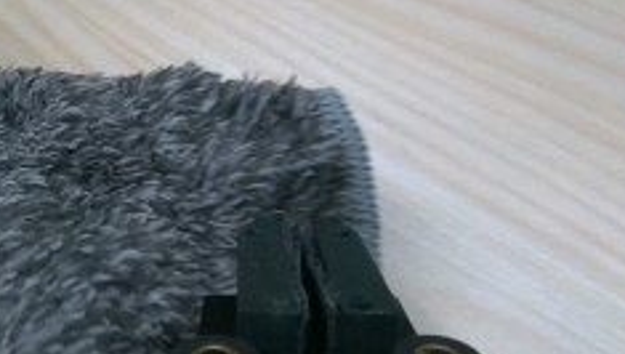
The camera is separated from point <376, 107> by 7.0 in.
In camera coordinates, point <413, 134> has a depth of 6.8 in.
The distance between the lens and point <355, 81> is 7.2 in.
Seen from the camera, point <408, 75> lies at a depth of 7.3 in.
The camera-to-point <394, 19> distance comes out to 7.8 in.
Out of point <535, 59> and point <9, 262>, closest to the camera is point <9, 262>.
